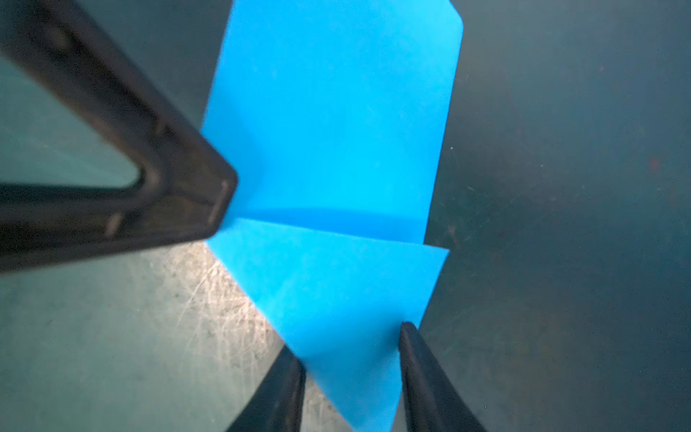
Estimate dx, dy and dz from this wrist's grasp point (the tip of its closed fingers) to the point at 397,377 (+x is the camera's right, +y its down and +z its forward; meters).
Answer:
(0.023, 0.021, 0.010)

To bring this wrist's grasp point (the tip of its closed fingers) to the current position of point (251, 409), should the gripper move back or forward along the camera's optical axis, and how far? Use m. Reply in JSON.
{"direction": "back", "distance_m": 0.036}

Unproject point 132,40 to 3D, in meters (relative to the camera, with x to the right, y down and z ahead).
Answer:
(-0.104, -0.073, 0.117)

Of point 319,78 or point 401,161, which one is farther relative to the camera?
point 401,161

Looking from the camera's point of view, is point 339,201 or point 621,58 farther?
point 621,58

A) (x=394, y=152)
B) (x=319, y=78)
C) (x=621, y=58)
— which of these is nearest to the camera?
(x=319, y=78)

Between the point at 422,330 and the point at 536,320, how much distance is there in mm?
59

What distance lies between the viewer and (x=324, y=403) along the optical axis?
11.5cm

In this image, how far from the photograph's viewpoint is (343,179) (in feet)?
0.329

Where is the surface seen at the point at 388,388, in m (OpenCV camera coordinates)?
(0.018, 0.075, 0.104)

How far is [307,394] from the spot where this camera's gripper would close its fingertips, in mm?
44

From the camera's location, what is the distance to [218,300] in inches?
4.51

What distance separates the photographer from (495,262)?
0.123m

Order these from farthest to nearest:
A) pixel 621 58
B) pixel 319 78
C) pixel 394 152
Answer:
pixel 621 58 → pixel 394 152 → pixel 319 78

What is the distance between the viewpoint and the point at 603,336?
0.125m

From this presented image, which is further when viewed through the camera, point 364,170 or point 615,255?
point 615,255

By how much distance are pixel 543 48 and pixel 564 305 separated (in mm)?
127

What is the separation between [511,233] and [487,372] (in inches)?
2.60

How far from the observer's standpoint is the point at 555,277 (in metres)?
0.125

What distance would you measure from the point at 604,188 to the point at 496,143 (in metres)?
0.063

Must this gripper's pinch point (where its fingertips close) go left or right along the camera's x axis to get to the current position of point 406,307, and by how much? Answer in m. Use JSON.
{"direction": "right", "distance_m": 0.027}

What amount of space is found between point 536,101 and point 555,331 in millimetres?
112

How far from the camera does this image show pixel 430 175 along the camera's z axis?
0.122 meters

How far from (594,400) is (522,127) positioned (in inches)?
5.33

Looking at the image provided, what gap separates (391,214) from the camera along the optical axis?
0.373ft

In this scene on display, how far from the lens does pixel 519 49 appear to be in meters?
0.129

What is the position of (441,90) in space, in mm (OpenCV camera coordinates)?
(47, -53, 123)
